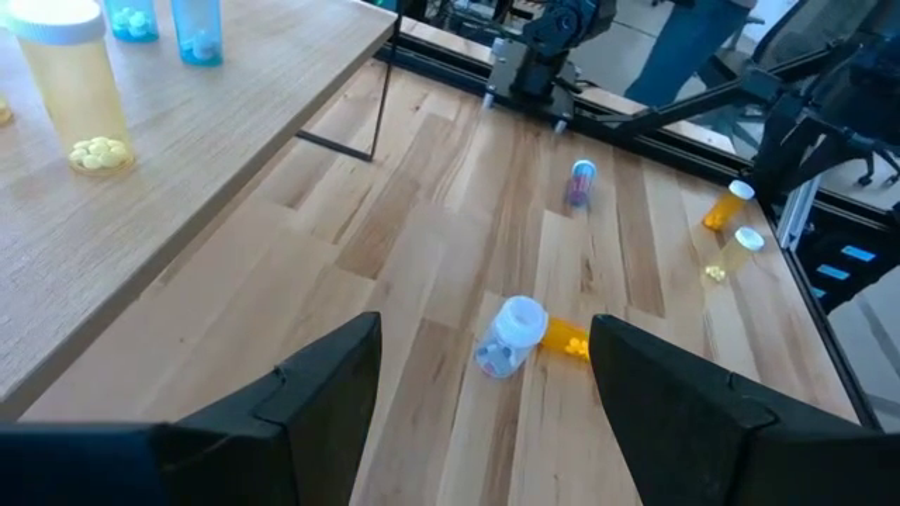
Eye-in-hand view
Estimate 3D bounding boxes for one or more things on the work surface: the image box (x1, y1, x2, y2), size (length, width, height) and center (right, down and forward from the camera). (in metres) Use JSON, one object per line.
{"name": "clear pill bottle", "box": [474, 295, 548, 378], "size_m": [0.034, 0.028, 0.061], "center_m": [0.042, 0.065, 0.329]}

